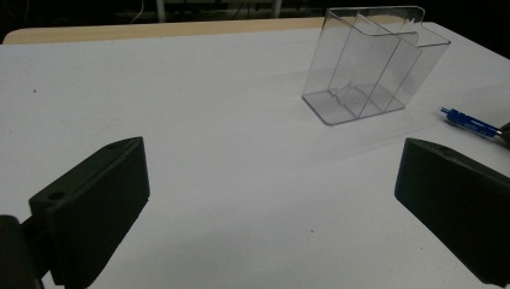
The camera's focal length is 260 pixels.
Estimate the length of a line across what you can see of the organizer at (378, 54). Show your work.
Real span ≈ 13.7 cm
Edge pixels: (311, 67), (436, 63)
Span in pixels = √((436 − 311)² + (67 − 63)²) = 125 px
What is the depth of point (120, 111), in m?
0.26
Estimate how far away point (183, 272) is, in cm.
16.8
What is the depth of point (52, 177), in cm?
20.2
